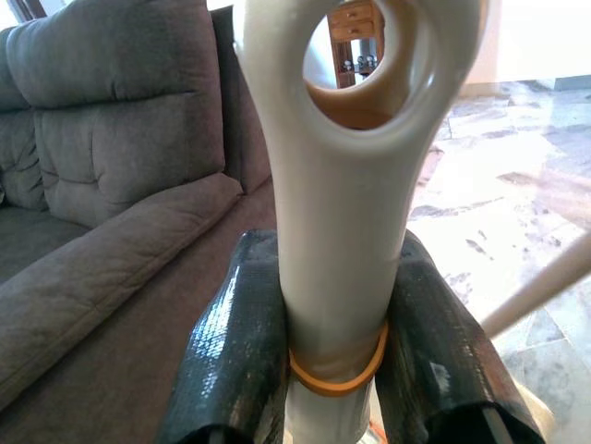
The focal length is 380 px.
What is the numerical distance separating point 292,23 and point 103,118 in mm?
942

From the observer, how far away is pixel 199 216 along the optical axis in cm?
77.9

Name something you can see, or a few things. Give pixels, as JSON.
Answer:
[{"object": "broom handle", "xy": [344, 199]}]

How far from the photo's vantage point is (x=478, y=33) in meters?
0.072

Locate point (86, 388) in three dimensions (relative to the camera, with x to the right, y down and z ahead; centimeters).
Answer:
(-33.1, 26.0, 58.5)

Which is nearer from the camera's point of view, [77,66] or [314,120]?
[314,120]

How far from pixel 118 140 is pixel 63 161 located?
0.963 feet

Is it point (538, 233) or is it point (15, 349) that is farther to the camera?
point (538, 233)

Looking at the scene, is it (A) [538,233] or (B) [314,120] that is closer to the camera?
(B) [314,120]

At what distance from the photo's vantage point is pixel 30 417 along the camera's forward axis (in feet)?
1.719

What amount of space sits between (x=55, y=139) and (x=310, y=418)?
1185 mm

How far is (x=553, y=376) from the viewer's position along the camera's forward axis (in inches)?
33.36

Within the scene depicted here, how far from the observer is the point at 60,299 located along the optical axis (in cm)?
57.0

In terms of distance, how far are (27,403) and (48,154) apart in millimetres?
796

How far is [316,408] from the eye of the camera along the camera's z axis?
78 mm

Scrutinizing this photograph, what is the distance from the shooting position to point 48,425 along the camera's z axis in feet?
1.790

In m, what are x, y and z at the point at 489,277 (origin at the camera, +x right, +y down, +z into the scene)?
(0.572, 0.172, 1.134)

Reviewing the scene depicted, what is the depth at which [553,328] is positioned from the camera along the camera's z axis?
3.101ft
